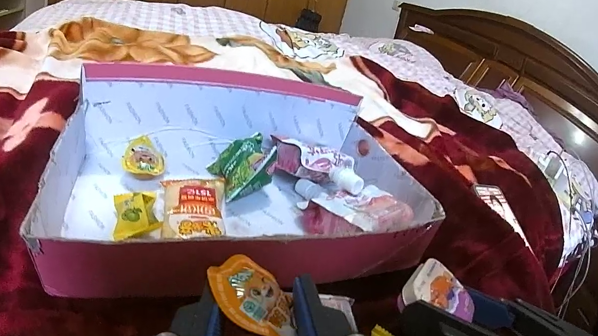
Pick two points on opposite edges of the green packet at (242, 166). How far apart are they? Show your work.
True span ≈ 4.8 cm
Opposite edges: (224, 178), (276, 147)
Span in pixels = √((276 − 224)² + (178 − 147)²) = 61 px
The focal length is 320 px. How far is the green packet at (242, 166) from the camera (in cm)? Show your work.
Distance = focal length × true span / span in pixels = 320 × 4.8 / 61 = 25.2 cm
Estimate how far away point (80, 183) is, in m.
0.23
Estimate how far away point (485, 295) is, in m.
0.16
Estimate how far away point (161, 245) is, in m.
0.14
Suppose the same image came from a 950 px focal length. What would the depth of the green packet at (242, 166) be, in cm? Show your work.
Distance = focal length × true span / span in pixels = 950 × 4.8 / 61 = 74.8 cm
